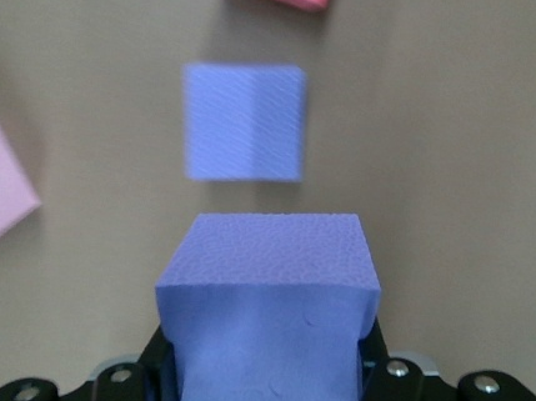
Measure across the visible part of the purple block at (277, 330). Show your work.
True size ≈ 5.5 cm
Endpoints: (164, 330), (369, 330)
Apparent size = 369 − 164 = 205 px
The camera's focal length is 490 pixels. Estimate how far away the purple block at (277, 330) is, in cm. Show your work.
Distance = focal length × true size ÷ apparent size = 490 × 5.5 ÷ 205 = 13.1 cm
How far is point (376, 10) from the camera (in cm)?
30.7
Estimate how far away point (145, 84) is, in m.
0.303
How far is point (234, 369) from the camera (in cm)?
13.1
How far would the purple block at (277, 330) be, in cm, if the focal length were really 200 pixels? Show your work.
Distance = focal length × true size ÷ apparent size = 200 × 5.5 ÷ 205 = 5.4 cm
